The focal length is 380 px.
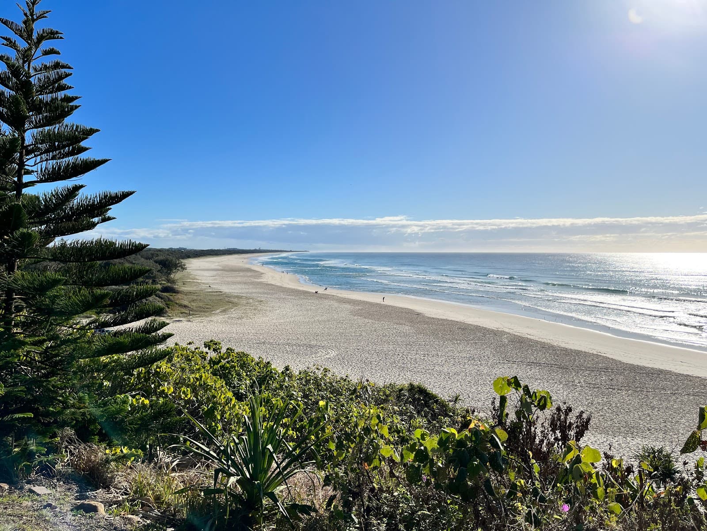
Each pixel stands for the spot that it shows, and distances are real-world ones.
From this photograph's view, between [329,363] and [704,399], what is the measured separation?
925cm

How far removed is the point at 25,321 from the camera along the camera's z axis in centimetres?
280

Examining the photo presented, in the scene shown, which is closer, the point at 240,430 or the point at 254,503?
the point at 254,503

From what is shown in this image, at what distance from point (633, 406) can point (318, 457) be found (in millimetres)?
8807

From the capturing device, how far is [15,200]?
2.75 metres

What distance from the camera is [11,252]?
2541mm

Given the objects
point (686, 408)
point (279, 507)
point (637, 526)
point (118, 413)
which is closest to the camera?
point (637, 526)

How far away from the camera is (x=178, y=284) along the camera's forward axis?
95.2 feet

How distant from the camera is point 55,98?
309cm

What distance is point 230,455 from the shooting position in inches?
105

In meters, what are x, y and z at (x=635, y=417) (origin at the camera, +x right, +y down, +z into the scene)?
(5.79, 3.11, 7.82)

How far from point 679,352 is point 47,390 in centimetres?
1904

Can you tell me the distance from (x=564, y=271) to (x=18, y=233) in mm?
75800

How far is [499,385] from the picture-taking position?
2078mm

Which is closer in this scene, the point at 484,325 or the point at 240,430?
the point at 240,430

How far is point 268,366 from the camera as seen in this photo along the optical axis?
598 cm

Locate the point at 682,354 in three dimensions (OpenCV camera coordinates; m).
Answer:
(12.38, 3.33, 14.30)

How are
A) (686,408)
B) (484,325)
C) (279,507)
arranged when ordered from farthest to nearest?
(484,325)
(686,408)
(279,507)

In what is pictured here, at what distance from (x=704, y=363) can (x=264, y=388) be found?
1547 centimetres

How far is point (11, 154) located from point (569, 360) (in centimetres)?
1404

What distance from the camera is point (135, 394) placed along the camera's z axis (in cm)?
396

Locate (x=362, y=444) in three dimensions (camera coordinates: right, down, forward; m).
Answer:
(0.07, 1.31, 2.79)

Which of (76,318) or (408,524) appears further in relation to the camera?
(76,318)
